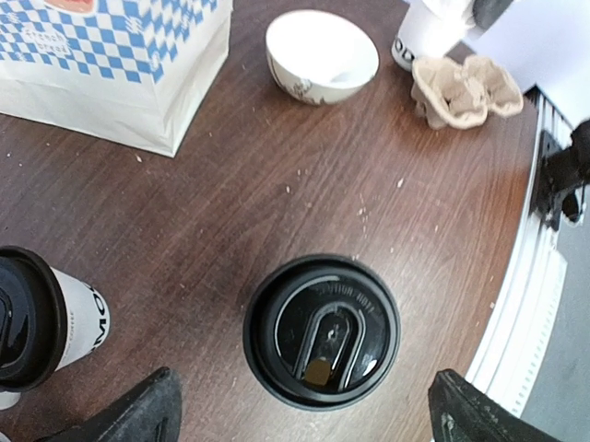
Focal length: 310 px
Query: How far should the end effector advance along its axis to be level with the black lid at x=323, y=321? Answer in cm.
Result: 5.6
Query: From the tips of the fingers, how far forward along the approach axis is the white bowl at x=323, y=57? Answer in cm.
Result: 31.4
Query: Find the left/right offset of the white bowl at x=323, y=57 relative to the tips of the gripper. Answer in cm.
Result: right: 1.9
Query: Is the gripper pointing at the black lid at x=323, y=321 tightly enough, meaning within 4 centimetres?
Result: yep
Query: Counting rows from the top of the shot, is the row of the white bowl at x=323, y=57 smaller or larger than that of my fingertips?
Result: smaller
